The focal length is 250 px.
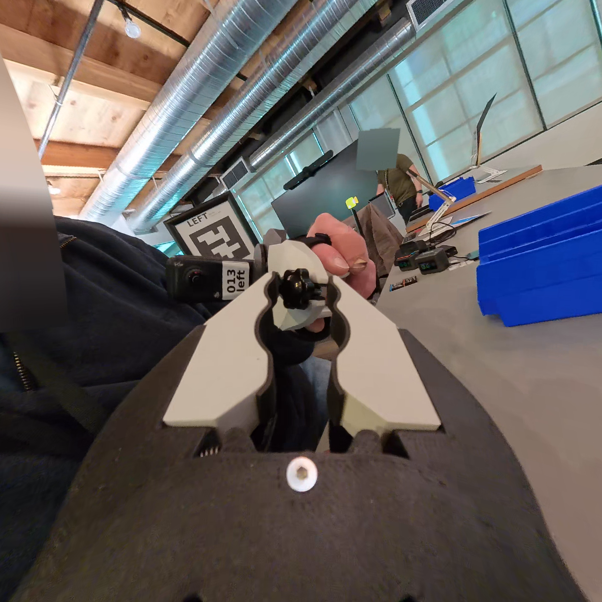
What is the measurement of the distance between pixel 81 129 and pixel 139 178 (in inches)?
28.48

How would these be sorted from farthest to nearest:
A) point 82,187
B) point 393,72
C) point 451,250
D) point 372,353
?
point 393,72, point 82,187, point 451,250, point 372,353

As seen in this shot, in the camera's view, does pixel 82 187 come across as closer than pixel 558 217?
No

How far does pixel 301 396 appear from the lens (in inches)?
16.77

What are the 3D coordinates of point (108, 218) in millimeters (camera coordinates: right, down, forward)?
(-3026, -1297, 3980)

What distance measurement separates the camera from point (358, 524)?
0.142 feet

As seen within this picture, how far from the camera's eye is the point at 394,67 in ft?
13.38

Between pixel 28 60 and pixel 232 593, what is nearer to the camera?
pixel 232 593

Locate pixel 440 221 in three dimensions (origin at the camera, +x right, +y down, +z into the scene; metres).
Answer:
(0.841, -0.479, 1.527)

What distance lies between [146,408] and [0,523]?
0.19m

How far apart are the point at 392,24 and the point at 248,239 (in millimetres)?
4751

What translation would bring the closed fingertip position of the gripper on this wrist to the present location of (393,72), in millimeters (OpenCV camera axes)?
(1503, -3705, 3961)

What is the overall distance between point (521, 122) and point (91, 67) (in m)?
5.45

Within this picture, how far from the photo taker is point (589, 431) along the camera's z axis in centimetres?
19.5

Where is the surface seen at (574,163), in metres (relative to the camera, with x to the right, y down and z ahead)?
(3.944, -1.980, 3.637)

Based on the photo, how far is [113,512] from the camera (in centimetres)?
4.7

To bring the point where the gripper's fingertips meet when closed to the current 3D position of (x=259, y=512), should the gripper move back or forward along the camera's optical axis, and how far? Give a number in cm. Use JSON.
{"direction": "back", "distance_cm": 10.8}

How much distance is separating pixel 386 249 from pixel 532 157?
370.7cm

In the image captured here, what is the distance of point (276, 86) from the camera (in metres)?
2.95

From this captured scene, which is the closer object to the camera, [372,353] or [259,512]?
[259,512]

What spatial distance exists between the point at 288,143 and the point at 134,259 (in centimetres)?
502.7

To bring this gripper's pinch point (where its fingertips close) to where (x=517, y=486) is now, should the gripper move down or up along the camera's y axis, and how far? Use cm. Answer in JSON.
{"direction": "down", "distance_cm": 5.3}

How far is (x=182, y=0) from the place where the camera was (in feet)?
7.80

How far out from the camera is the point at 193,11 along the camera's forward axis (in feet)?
8.27

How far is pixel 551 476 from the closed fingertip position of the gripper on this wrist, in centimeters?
23.1

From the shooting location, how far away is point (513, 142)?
386.7cm

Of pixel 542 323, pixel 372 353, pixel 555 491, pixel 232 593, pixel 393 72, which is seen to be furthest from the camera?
pixel 393 72
